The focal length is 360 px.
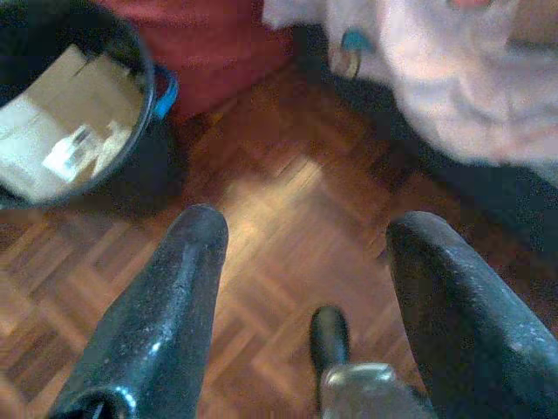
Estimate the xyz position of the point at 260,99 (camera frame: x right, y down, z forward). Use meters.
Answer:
(-0.043, -0.237, 0.763)

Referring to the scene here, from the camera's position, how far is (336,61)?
0.49 m

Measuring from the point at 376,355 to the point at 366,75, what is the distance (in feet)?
1.54

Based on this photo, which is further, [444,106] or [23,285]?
[23,285]

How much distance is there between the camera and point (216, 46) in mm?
580

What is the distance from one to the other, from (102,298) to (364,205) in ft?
1.76

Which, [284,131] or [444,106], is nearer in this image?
[444,106]

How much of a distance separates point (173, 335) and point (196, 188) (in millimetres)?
675

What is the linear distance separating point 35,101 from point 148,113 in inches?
9.10

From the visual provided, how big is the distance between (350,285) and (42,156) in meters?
0.56

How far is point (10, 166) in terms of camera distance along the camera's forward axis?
0.50 metres

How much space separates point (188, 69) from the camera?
0.58 m

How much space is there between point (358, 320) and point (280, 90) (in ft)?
1.65

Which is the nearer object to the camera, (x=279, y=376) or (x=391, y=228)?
(x=391, y=228)

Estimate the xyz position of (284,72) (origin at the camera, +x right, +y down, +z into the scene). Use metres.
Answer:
(0.011, -0.306, 0.782)

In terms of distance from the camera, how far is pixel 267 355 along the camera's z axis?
63.0 centimetres

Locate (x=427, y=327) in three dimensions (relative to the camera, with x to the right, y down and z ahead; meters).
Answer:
(0.033, 0.026, 0.078)

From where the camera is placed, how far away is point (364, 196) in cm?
70.1

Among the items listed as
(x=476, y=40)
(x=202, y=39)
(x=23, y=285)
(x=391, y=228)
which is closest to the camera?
(x=391, y=228)

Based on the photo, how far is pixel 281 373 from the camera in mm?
622

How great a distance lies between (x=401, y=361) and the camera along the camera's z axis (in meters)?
0.62

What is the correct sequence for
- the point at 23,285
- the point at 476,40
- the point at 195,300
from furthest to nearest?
the point at 23,285
the point at 476,40
the point at 195,300

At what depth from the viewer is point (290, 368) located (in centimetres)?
62.3
